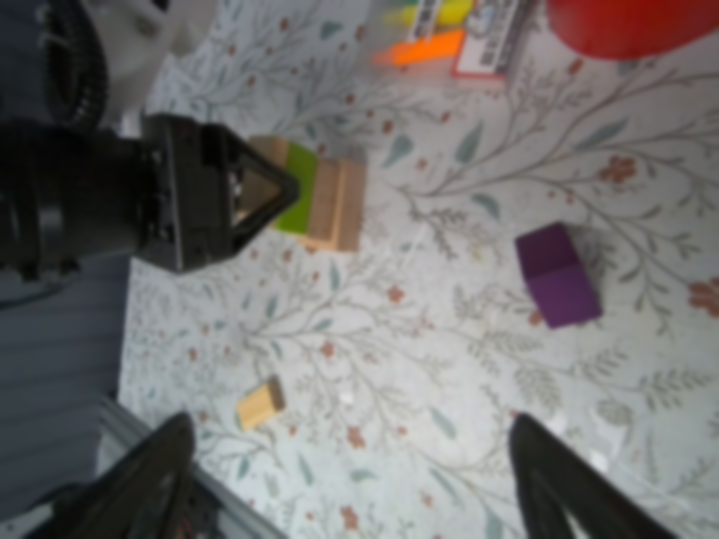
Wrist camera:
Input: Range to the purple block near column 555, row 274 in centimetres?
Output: 17 cm
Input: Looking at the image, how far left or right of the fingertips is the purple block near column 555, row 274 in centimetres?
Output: 11 cm to the right
